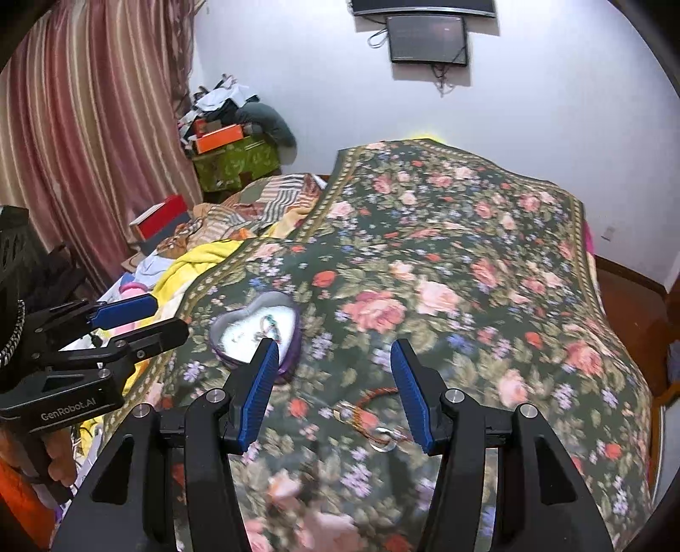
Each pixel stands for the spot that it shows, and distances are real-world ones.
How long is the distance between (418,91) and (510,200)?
926mm

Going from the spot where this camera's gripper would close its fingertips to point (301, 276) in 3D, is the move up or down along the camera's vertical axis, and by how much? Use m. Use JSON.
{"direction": "up", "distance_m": 0.042}

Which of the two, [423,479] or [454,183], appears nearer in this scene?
[423,479]

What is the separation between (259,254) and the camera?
0.381 m

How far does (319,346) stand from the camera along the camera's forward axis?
26.3 cm

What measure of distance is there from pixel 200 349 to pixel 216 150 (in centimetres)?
142.2

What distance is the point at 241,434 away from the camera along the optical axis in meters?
0.063

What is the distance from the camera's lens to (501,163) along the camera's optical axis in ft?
3.506

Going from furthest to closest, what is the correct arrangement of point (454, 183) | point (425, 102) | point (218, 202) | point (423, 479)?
point (218, 202) → point (425, 102) → point (454, 183) → point (423, 479)

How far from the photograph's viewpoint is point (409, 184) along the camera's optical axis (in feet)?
1.985

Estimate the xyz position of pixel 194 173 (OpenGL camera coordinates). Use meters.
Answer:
(-0.935, 0.734, -1.517)

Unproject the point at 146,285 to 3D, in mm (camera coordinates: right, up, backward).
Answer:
(-549, -16, -640)

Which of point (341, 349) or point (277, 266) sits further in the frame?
point (277, 266)

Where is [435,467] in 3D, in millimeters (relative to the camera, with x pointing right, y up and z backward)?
(87, -155, -165)

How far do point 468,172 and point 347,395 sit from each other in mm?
651

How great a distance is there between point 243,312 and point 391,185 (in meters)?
0.481

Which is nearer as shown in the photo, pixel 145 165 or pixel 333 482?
pixel 333 482

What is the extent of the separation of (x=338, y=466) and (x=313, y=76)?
1.693m

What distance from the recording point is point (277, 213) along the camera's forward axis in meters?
0.949

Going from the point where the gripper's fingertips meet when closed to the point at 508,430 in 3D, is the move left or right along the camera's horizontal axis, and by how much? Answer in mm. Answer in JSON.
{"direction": "right", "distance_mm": 53}

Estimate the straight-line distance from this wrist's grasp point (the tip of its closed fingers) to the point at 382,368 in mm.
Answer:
117

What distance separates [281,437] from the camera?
0.643 ft

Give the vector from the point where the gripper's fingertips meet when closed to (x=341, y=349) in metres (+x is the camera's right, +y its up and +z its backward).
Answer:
(0.009, -0.030, -0.121)

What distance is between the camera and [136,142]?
1172mm

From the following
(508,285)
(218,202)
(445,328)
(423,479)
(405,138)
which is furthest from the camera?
(218,202)

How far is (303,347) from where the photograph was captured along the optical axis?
0.268m

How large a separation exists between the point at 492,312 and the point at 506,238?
31.7 centimetres
